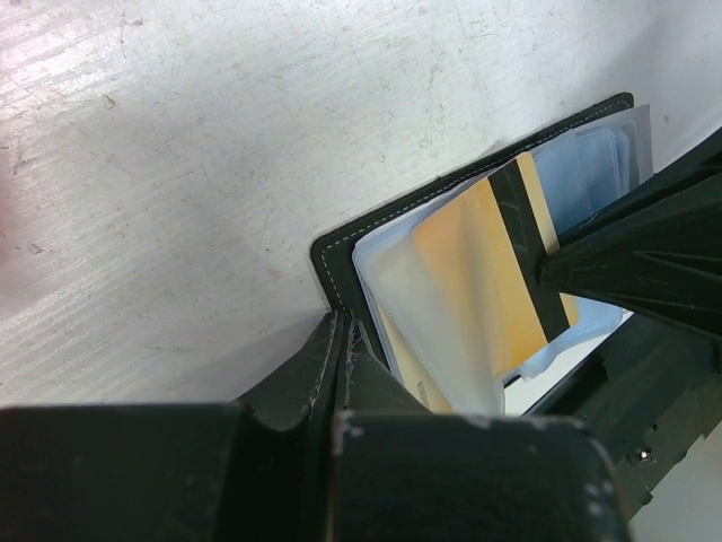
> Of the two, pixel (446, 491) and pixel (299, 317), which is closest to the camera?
pixel (446, 491)
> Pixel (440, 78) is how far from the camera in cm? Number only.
14.7
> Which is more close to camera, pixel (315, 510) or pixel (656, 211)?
pixel (315, 510)
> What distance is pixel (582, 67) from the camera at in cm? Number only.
17.6
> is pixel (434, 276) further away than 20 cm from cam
No
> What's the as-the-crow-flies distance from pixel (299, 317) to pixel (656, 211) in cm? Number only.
12.2
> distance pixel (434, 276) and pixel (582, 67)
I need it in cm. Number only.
10.6
